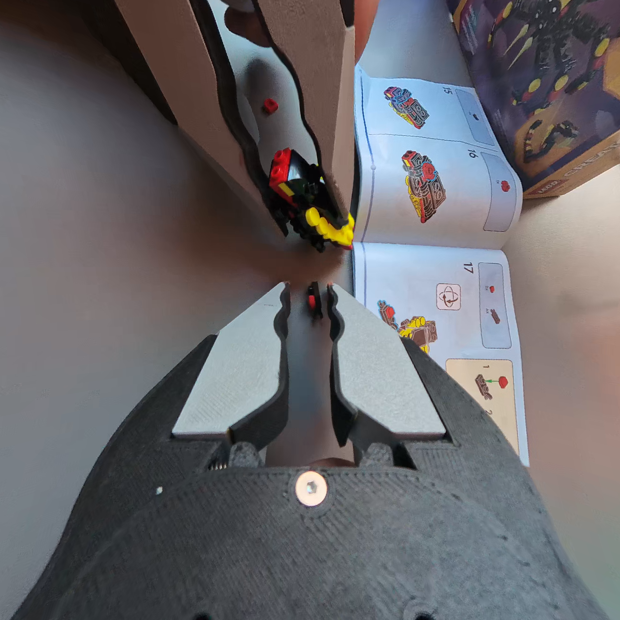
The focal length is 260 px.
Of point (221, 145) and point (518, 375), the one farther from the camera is point (518, 375).
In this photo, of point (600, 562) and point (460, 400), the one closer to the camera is point (460, 400).
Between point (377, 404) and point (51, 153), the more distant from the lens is point (51, 153).
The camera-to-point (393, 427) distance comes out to 6 centimeters.
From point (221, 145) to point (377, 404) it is 12 centimeters.
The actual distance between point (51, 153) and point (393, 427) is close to 23 centimeters.
